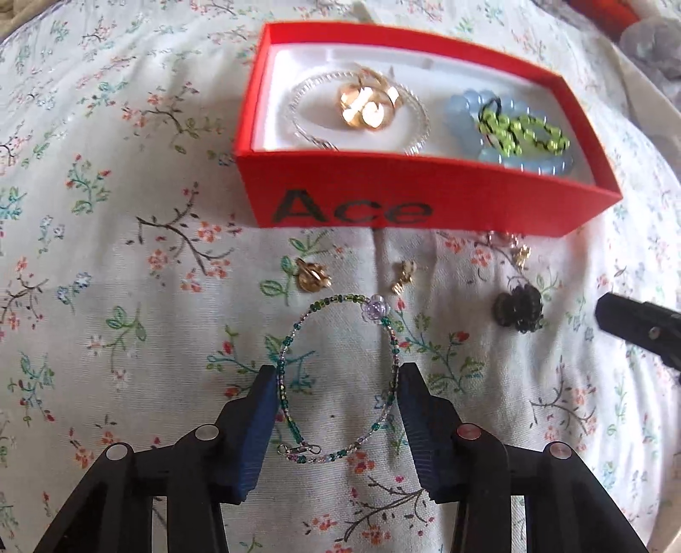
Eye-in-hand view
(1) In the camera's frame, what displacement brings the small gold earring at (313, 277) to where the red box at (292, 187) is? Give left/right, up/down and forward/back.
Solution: 0.6 centimetres left, 3.3 centimetres up and 2.9 centimetres back
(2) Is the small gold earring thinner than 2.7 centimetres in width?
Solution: Yes
